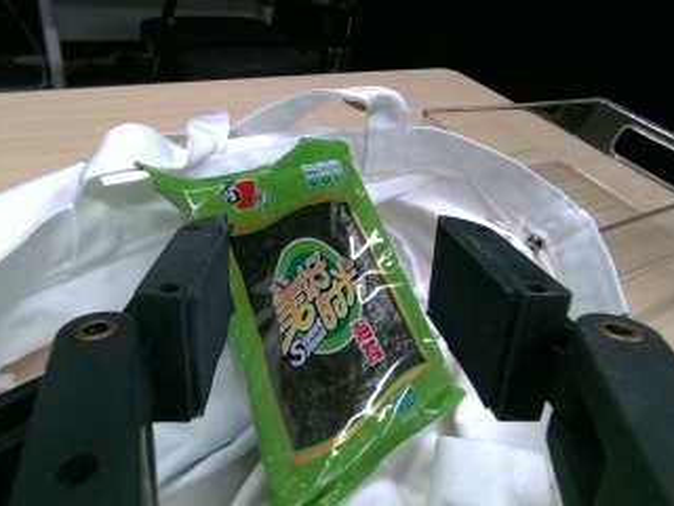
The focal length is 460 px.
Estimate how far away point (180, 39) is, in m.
1.111
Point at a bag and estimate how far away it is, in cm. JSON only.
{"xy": [38, 258], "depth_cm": 15.8}
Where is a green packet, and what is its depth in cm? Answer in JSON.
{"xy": [348, 378], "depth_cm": 19.5}
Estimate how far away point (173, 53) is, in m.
1.092
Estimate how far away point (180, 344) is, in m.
0.077
